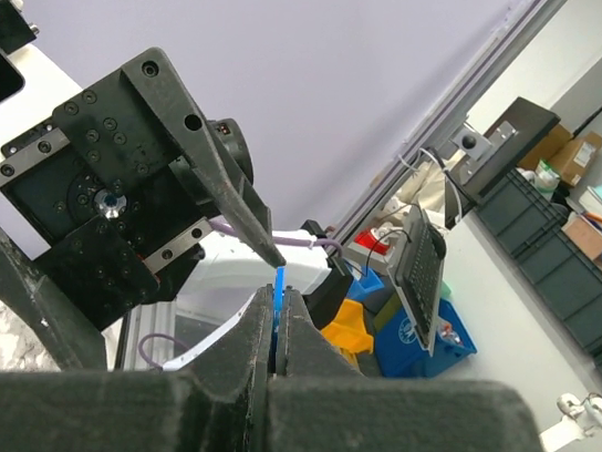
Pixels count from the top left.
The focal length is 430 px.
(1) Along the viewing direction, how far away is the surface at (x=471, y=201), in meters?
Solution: 0.599 m
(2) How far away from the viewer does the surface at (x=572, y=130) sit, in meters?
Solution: 2.589 m
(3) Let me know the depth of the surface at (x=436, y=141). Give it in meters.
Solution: 0.746 m
